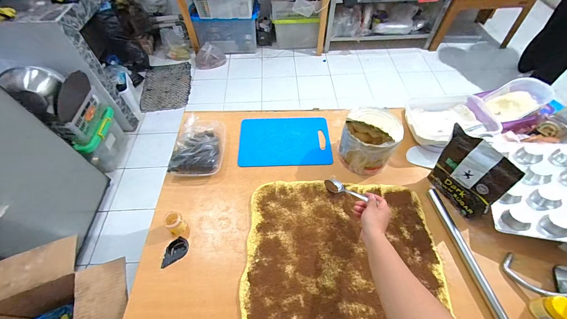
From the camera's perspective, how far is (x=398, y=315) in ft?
1.28

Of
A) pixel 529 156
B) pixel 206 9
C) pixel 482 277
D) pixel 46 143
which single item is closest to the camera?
pixel 482 277

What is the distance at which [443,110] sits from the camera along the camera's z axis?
2.730 ft

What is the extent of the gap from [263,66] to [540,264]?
201.6cm

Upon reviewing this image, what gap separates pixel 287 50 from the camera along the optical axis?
221.2cm

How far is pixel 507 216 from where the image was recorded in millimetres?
581

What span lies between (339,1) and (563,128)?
1.60m

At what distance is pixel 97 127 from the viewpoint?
4.738ft

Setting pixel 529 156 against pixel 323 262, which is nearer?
pixel 323 262

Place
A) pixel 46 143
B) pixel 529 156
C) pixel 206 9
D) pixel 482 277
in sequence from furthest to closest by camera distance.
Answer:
pixel 206 9
pixel 46 143
pixel 529 156
pixel 482 277

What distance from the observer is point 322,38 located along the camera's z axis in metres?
2.04

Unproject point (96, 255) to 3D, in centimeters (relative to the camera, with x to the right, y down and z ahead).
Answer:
(-96.3, 49.3, 129.6)

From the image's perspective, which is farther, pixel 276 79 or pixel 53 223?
pixel 276 79

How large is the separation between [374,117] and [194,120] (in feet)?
1.78

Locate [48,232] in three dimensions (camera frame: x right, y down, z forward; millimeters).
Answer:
(-1119, 349, 1197)

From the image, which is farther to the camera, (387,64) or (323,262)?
(387,64)

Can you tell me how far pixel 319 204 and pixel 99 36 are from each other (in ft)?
6.81

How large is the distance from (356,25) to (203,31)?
4.046 ft

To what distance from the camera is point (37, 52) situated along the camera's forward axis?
1.26 meters

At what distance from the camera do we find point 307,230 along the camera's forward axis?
63.7cm

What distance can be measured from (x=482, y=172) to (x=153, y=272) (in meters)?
0.78

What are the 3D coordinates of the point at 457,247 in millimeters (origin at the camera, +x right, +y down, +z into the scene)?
(413, 210, 599)

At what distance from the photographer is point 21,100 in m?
1.14
